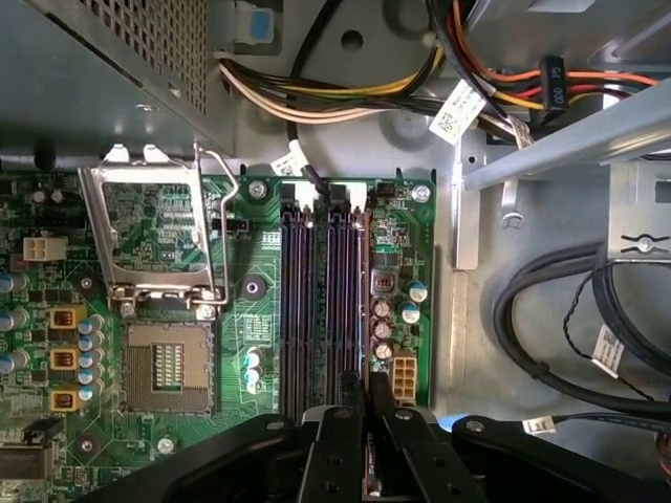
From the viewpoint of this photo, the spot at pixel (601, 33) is 0.143 m away.
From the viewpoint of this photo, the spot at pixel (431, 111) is 0.179 m away.
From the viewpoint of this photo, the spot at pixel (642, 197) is 0.142 m away.
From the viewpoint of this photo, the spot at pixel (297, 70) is 0.187 m away.
